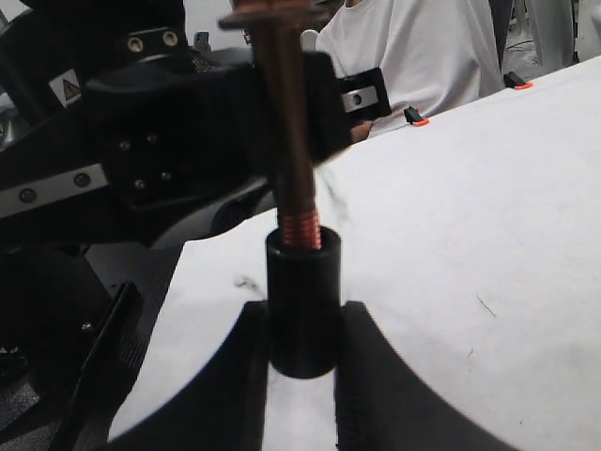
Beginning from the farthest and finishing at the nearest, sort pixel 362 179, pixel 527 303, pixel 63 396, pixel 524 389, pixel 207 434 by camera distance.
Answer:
pixel 362 179, pixel 63 396, pixel 527 303, pixel 524 389, pixel 207 434

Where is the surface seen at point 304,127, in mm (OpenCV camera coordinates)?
(0, -16, 93)

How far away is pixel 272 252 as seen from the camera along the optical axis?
0.102 m

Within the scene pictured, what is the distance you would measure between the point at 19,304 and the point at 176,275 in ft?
0.457

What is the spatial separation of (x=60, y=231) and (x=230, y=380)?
0.088 metres

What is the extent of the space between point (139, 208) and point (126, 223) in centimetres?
1.0

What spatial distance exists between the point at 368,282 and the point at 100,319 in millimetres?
245

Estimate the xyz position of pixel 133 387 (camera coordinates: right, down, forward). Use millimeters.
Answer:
(-126, 133, 337)

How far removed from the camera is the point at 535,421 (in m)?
0.213

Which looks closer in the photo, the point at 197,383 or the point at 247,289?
the point at 197,383

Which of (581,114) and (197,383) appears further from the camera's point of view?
(581,114)

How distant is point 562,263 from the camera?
0.988 ft

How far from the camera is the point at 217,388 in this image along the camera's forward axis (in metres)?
0.077

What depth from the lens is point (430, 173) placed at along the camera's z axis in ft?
1.608

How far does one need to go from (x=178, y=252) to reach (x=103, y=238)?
0.400 m

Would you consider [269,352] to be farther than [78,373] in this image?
No

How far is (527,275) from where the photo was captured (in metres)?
0.302

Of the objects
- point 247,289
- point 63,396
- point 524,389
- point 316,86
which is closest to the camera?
point 316,86

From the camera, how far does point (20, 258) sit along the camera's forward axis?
37.6cm

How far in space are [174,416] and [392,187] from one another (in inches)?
17.31

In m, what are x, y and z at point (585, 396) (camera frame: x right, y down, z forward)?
(0.131, 0.090, 0.216)

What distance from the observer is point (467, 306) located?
295mm

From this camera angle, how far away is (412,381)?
0.262ft
